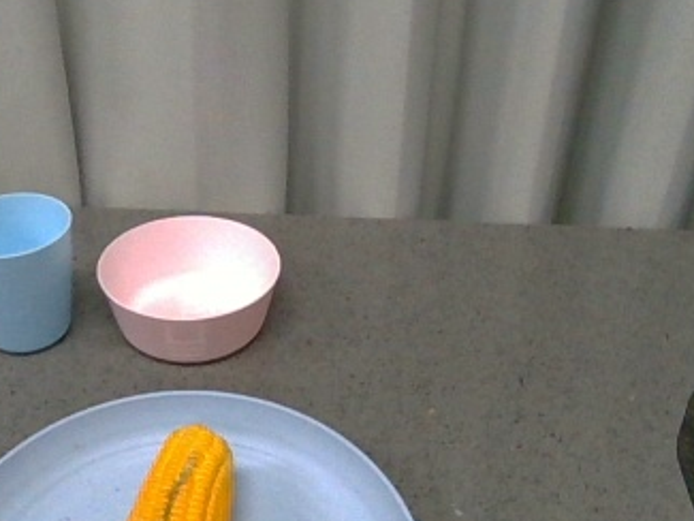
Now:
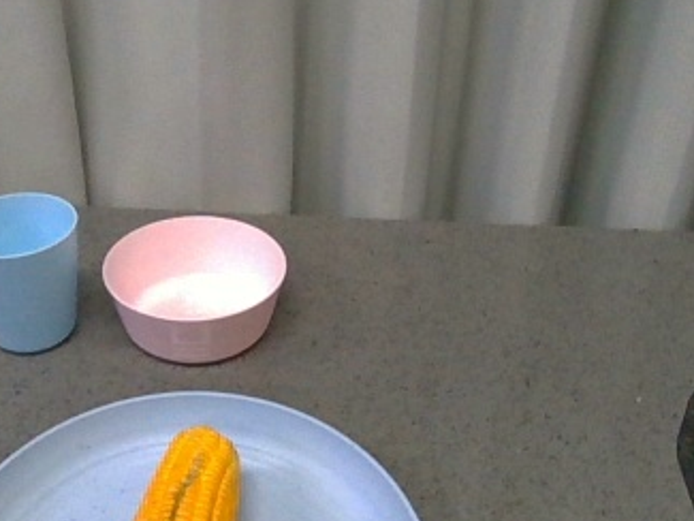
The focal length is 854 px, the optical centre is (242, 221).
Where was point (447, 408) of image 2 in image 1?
[441, 406]
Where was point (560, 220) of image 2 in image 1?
[554, 219]
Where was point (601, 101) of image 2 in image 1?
[594, 100]
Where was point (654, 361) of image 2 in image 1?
[647, 359]
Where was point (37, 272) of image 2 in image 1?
[31, 272]
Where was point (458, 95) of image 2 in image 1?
[451, 94]
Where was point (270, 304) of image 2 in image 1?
[264, 303]
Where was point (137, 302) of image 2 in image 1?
[132, 301]
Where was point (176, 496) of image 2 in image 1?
[170, 494]
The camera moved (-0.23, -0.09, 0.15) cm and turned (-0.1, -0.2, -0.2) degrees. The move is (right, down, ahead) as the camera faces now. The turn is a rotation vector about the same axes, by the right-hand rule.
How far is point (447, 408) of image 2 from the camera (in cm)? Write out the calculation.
Match in image 1: (441, 406)
Lens distortion: small
Corrected for the turn = (441, 406) rotated by (0.1, 0.2, 0.2) degrees = (443, 405)
Shift in x = 443 - 447 = -4 px, too small to triangulate
Estimated depth ≈ 50.7 cm
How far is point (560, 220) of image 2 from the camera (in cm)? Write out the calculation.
Match in image 1: (554, 219)
Lens distortion: small
Corrected for the turn = (554, 219) rotated by (0.1, 0.2, 0.2) degrees = (557, 219)
Shift in x = 557 - 560 = -3 px, too small to triangulate
Estimated depth ≈ 73.6 cm
